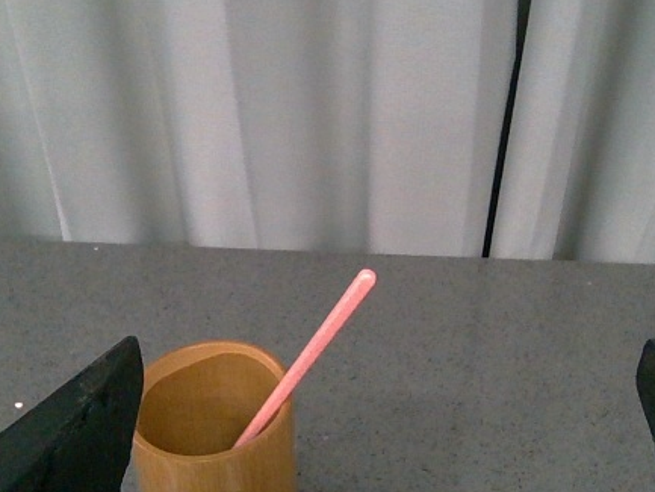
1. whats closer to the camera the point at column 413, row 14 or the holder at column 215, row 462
the holder at column 215, row 462
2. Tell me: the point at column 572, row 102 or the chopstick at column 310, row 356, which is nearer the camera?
the chopstick at column 310, row 356
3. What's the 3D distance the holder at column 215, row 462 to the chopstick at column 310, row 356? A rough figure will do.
6cm
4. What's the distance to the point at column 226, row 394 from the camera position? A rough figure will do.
34cm
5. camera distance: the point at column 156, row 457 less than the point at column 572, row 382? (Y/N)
Y
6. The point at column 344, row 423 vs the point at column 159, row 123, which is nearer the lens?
the point at column 344, row 423
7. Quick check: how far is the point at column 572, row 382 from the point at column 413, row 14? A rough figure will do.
33cm
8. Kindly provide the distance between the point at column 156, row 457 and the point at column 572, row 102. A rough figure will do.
47cm
